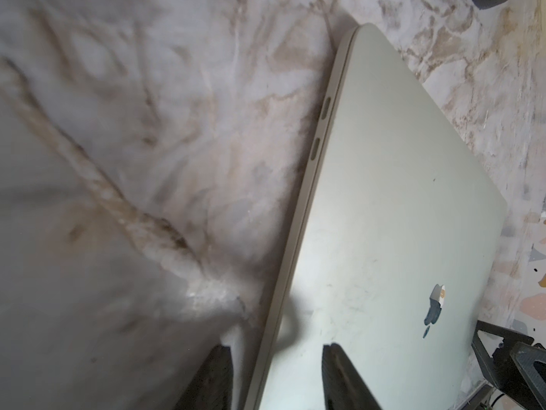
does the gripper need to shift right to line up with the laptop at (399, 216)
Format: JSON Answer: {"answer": true}
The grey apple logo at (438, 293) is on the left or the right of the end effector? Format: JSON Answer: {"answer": "right"}
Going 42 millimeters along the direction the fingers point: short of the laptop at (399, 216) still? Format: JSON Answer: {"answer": true}
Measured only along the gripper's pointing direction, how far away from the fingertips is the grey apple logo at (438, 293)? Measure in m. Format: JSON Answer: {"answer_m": 0.084}
